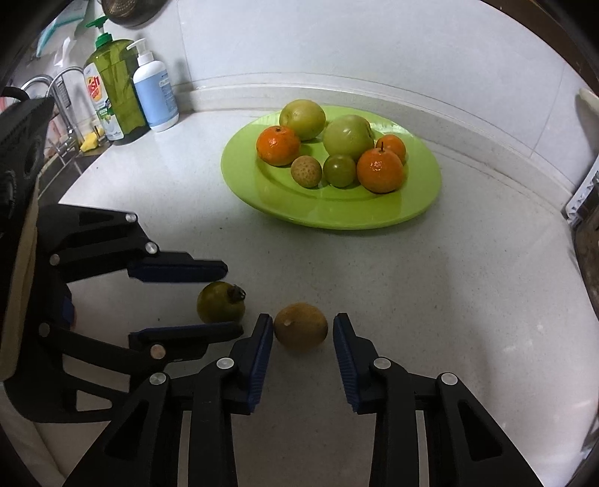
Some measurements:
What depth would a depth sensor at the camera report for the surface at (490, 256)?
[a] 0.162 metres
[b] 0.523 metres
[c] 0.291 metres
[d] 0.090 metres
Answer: a
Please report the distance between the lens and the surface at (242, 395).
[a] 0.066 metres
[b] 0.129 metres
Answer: a
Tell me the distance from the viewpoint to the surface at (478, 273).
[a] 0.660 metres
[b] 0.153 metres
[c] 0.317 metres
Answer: b
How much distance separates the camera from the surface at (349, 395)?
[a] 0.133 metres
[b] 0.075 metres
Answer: b
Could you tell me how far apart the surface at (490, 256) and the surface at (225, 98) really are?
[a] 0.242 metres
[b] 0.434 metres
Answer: b
